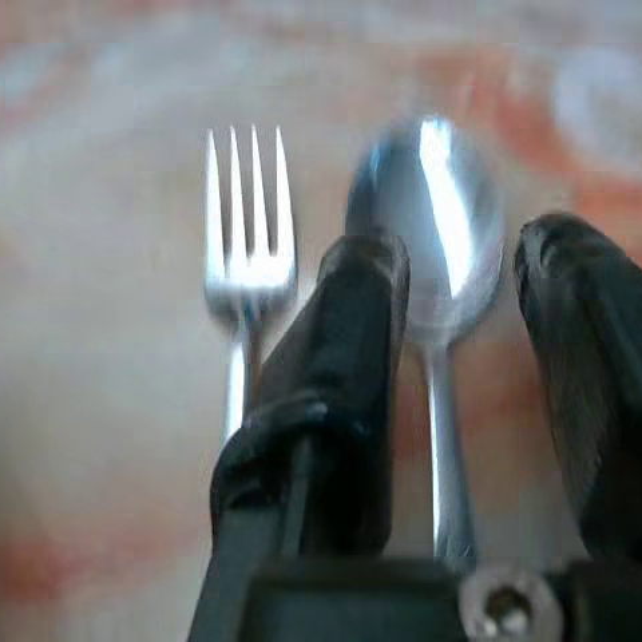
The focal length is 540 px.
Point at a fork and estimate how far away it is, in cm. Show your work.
Location: (246, 284)
Edges: (205, 284), (294, 284)
Size in pixels = 294 - 205 = 89 px
Physical size ≈ 2.2 cm
Distance = focal length × physical size / size in pixels = 540 × 2.2 / 89 = 13.3 cm
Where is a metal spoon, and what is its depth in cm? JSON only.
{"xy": [421, 187], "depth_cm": 13.6}
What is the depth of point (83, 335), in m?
0.12
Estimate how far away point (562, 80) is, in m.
0.20
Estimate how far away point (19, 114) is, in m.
0.18
